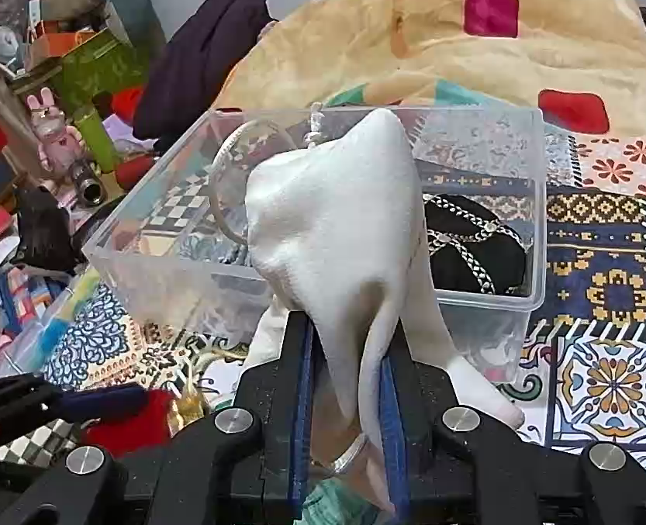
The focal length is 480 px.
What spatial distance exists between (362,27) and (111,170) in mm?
743

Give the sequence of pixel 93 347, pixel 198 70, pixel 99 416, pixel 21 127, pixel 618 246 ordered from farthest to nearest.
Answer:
1. pixel 21 127
2. pixel 198 70
3. pixel 93 347
4. pixel 618 246
5. pixel 99 416

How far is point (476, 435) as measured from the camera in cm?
7.6

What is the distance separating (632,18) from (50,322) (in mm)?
1006

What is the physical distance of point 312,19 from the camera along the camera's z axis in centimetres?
75.5

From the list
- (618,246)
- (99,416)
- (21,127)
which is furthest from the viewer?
(21,127)

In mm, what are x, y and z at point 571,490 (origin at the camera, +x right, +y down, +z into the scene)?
(40, 39, 65)

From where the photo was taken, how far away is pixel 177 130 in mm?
902

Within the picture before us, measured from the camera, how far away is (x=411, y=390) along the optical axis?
89 mm

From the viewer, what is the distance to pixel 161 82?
0.888 metres

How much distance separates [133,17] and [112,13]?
0.271 ft

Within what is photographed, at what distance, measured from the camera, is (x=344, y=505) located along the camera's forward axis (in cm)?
18.7

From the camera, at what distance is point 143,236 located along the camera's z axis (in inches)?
12.26

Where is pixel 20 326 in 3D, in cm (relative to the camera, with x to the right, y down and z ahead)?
(-52.3, 12.3, 70.9)

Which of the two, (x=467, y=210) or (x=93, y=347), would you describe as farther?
(x=93, y=347)

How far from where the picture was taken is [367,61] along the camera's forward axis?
67.3 centimetres

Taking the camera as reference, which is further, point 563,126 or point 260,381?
point 563,126

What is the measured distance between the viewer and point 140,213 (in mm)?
308

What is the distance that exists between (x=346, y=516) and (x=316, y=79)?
0.660 metres

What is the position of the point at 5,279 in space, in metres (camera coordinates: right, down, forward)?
(-0.620, 0.049, 0.788)

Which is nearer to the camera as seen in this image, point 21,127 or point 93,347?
point 93,347

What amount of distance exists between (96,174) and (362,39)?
71.7 centimetres

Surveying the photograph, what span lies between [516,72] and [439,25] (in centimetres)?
16.3
